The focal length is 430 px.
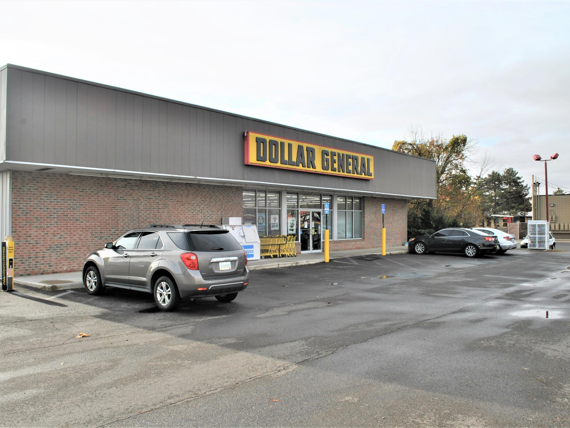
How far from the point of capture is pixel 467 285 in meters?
12.4

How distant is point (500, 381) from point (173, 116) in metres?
13.5

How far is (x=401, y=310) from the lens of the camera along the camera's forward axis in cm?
885

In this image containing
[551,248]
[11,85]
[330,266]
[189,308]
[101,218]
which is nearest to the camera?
[189,308]

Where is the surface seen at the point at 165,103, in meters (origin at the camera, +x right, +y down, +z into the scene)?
(-4.19, -3.88, 15.27)

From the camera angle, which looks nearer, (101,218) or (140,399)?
(140,399)

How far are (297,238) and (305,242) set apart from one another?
78 centimetres

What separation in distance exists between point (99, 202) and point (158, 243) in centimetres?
662

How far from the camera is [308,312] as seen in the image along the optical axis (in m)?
8.69

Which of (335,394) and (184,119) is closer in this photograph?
(335,394)

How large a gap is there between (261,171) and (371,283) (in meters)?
7.77

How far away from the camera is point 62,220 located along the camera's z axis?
13.7 m

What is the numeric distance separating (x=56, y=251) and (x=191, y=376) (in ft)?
34.7

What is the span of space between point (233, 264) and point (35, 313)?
3.94 m

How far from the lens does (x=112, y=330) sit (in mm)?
7195

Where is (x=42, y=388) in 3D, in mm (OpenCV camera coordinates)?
(-2581, 1855, 4627)

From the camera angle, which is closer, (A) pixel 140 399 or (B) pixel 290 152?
(A) pixel 140 399

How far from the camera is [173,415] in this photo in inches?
155

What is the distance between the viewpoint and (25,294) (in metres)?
10.5

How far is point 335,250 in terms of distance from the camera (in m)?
24.5

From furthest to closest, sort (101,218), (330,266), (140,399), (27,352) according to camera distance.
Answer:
(330,266) → (101,218) → (27,352) → (140,399)

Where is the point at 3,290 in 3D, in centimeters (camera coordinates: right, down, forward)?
(-708, 193, 1092)

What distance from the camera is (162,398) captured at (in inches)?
171
